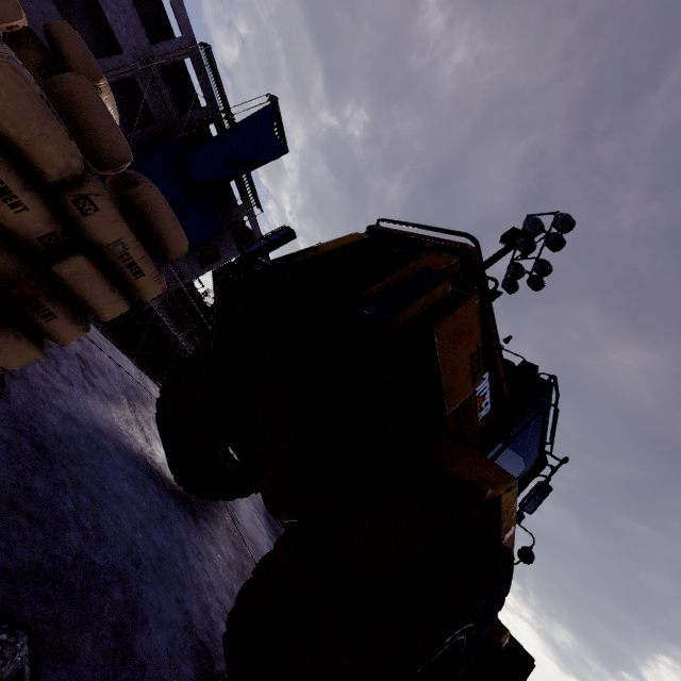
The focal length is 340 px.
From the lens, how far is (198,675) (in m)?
2.00

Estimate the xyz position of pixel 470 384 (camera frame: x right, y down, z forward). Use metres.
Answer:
(0.98, 0.33, 2.56)

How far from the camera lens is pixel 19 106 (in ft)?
3.60

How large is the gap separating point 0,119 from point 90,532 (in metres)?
2.02

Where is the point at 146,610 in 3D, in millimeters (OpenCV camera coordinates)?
(-1108, 1539, 1942)

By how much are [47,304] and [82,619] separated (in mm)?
1397

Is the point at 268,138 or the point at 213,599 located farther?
the point at 268,138

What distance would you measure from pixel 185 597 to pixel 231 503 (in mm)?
3309

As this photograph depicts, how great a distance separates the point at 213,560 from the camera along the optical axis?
131 inches

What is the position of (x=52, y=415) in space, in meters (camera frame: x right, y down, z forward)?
(-1.99, 0.52, 2.36)

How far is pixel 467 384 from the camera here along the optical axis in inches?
99.6

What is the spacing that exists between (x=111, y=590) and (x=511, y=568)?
2376mm

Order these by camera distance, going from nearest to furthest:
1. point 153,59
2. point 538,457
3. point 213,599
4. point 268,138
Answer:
point 213,599 → point 538,457 → point 153,59 → point 268,138

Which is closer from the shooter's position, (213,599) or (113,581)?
(113,581)

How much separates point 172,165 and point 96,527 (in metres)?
28.7

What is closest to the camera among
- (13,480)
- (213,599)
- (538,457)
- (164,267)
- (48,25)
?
(13,480)

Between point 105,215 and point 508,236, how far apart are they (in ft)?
39.3

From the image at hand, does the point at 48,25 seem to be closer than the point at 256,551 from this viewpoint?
Yes

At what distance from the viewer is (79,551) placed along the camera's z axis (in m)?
1.76

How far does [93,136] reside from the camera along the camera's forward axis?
1.50m

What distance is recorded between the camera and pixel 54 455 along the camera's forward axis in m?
2.09

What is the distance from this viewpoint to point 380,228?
10.6ft

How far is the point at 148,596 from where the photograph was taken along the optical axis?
2.04 metres
